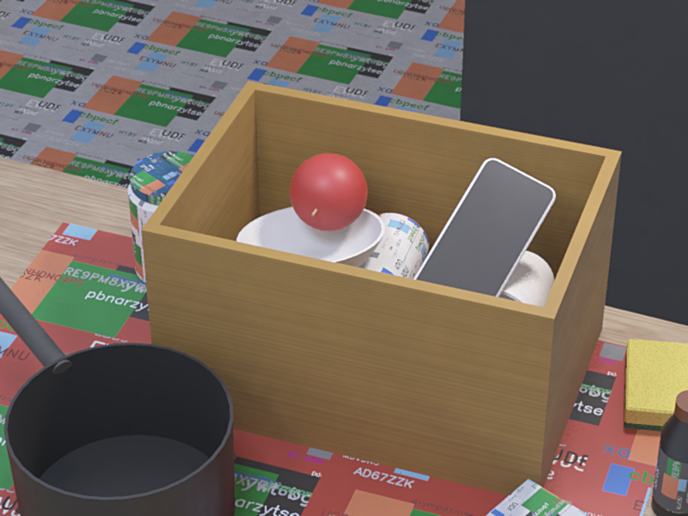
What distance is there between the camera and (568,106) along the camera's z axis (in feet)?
9.697

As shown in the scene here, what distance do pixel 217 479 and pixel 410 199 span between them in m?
0.399

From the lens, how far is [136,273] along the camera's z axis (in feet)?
6.397

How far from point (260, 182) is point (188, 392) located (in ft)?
0.952

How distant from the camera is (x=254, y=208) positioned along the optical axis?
1.901m

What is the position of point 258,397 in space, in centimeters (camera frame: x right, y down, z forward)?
(-8.0, 13.1, 172.5)

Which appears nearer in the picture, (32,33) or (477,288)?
(477,288)

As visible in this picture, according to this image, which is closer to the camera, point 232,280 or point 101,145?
point 232,280

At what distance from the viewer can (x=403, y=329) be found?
1.612m

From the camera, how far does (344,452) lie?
1730mm

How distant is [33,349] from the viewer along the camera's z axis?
168.3cm

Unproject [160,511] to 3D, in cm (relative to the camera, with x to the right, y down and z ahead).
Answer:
(-15.5, 21.4, 155.2)

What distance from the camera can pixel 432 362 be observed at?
1.624 meters

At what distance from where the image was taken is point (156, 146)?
3785 millimetres

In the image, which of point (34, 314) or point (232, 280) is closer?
point (232, 280)

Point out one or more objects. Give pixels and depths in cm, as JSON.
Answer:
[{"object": "phone", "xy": [488, 230], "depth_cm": 169.8}]

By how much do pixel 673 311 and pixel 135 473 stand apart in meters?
1.600

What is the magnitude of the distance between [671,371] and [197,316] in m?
0.466
